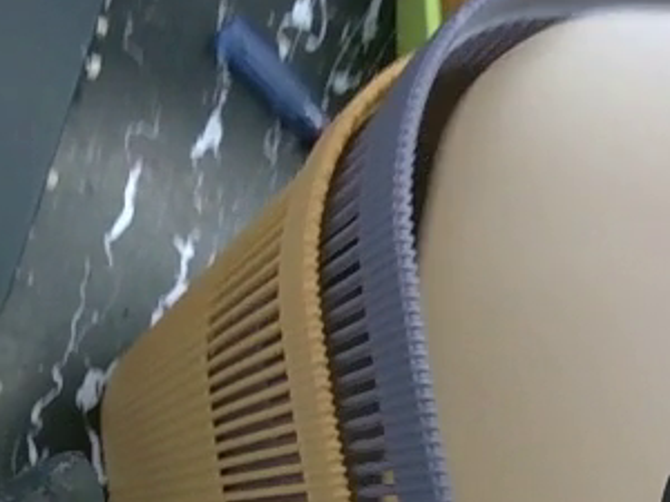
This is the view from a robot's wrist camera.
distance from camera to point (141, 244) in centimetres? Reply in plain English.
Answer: The range from the camera to point (141, 244) is 53 centimetres.
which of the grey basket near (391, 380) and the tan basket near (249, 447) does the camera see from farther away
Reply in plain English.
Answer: Of the grey basket near (391, 380) and the tan basket near (249, 447), the more distant from the viewpoint is the tan basket.
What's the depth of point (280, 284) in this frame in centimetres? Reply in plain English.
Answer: Along the camera's viewing axis, point (280, 284) is 26 centimetres out.
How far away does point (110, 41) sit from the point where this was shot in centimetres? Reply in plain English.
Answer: Looking through the camera, point (110, 41) is about 56 centimetres away.
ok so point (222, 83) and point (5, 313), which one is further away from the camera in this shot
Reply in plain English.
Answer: Looking at point (222, 83) and point (5, 313), the one further back is point (222, 83).
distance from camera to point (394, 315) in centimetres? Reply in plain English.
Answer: The distance between the lens and point (394, 315) is 21 centimetres.
